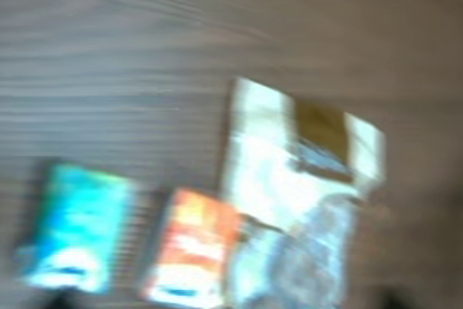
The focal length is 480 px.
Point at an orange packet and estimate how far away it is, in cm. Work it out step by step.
Position in the image: (199, 228)
Edge pixels: (178, 307), (209, 198)
Apparent size = √((209 − 178)² + (307 − 198)²) = 113 px
Actual size ≈ 7.5 cm
Distance from the camera = focal length × actual size ÷ apparent size = 480 × 7.5 ÷ 113 = 31.9 cm
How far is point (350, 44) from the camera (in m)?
0.42
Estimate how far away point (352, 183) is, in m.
0.38
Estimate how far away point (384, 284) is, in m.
0.44
